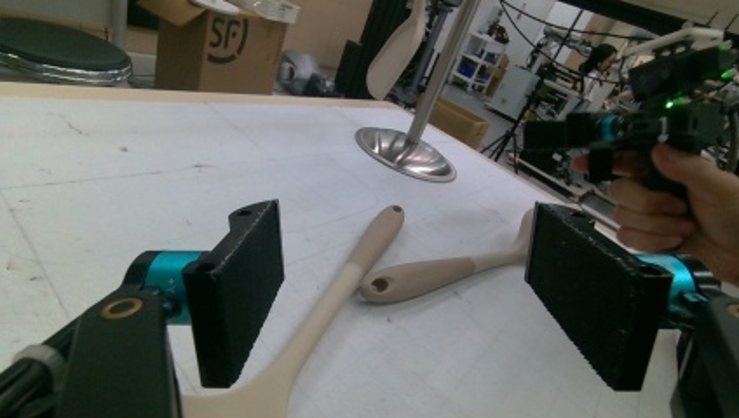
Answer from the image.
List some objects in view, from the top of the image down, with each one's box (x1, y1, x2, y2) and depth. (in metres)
- cardboard box: [139, 0, 288, 94]; 1.578 m
- cardboard box: [284, 0, 373, 73]; 3.128 m
- round black stool: [0, 17, 131, 85]; 0.875 m
- cardboard box: [485, 68, 505, 98]; 4.466 m
- cardboard box: [429, 98, 490, 150]; 2.243 m
- beige kitchen utensil: [183, 206, 404, 418]; 0.168 m
- beige kitchen utensil: [359, 209, 533, 303]; 0.252 m

